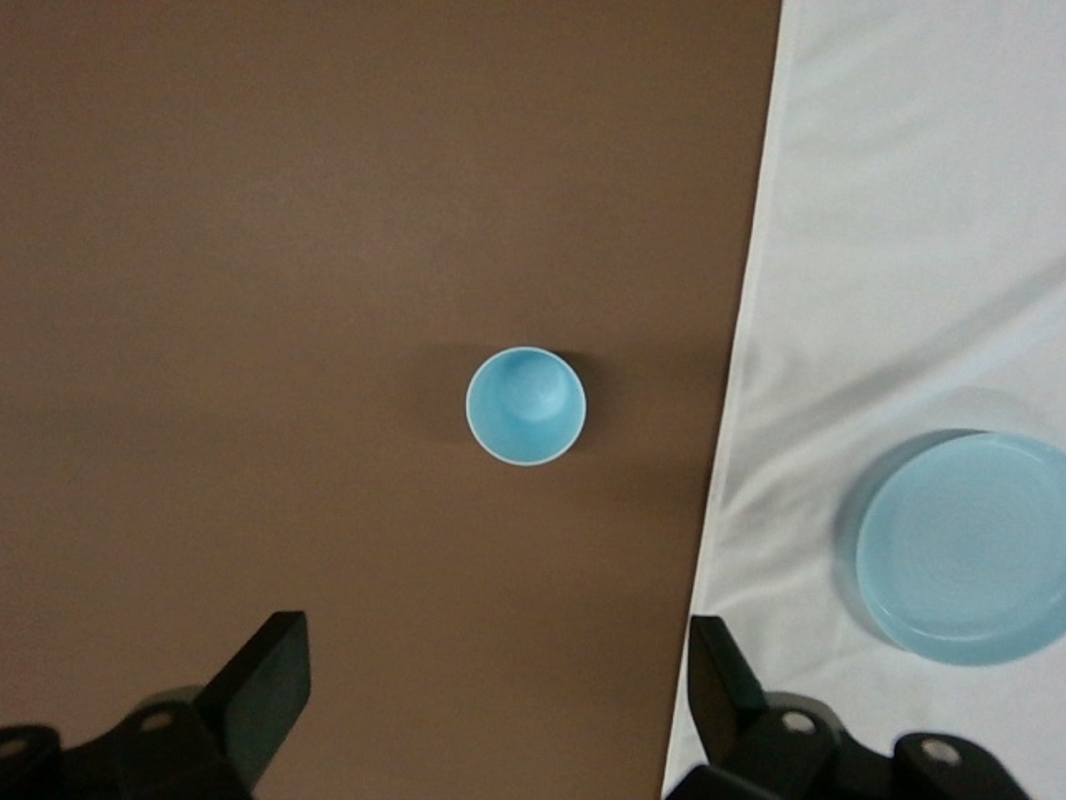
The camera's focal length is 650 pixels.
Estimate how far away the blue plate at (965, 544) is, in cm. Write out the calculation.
True size ≈ 18.6 cm
Edge pixels: (955, 434), (955, 664)
Size in the image = 664 - 434 = 230 px
Depth = focal length × true size / size in the image = 650 × 18.6 / 230 = 52.6 cm
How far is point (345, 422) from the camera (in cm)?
50.9
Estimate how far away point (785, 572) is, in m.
0.510
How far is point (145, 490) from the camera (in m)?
0.527
